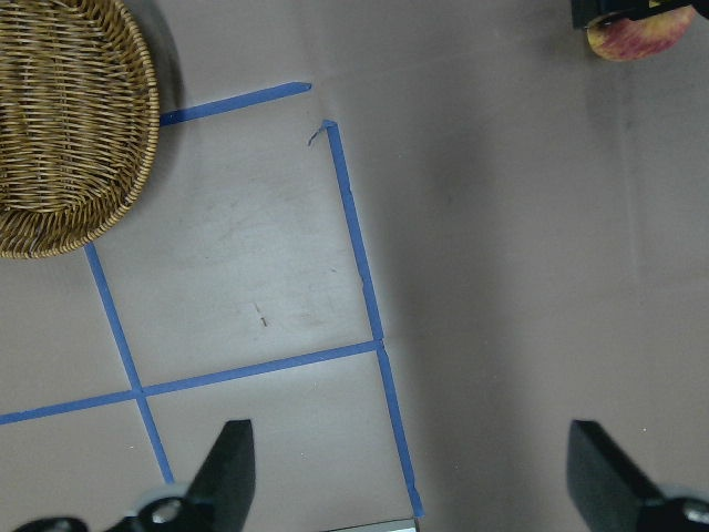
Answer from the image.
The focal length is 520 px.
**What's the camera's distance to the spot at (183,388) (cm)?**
49.7 cm.

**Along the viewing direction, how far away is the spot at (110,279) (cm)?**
47.1 cm.

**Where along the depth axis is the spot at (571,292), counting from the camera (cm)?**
46.6 cm.

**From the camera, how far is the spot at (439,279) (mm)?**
465 mm.

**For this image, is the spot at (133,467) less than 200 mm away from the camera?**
No.

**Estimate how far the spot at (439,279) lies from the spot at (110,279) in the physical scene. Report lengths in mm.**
299 mm.

